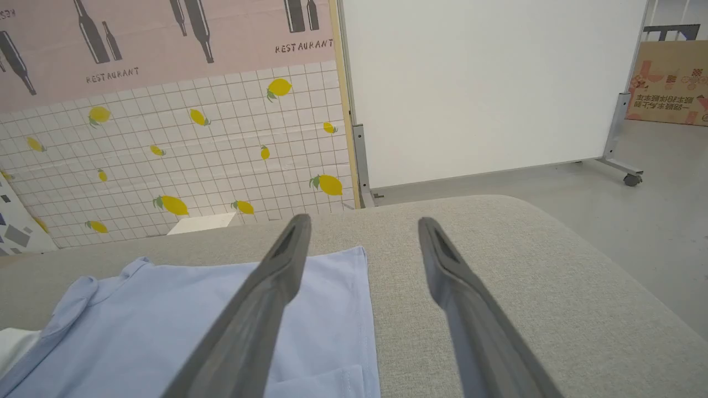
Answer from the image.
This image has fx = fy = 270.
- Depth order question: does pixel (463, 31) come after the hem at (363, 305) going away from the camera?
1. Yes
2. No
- 1
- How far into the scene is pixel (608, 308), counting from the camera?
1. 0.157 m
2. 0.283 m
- 2
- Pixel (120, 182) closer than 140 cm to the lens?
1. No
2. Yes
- 2
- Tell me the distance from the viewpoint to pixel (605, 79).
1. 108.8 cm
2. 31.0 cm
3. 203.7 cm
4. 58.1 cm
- 1
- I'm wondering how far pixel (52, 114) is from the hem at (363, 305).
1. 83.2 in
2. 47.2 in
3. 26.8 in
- 2
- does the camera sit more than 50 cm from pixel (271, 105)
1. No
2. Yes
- 2
